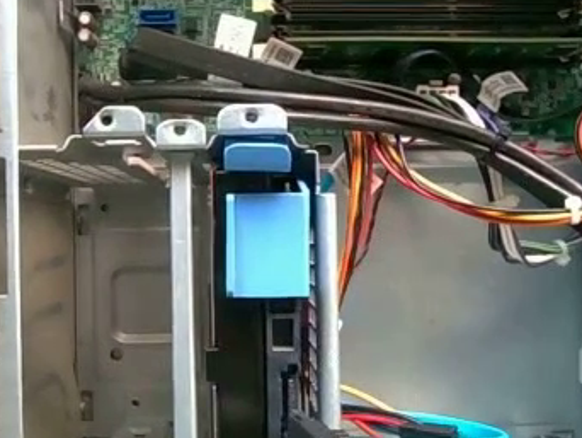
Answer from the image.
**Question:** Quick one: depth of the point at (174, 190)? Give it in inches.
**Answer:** Around 6.7 in.

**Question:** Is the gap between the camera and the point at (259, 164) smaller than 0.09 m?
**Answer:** No.

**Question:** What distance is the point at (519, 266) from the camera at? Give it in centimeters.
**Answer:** Around 33.5 cm.

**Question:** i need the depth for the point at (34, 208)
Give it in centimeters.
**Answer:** Around 24.9 cm.

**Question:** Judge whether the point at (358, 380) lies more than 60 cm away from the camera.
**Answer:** No.

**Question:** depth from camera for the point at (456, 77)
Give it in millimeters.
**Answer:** Around 301 mm.

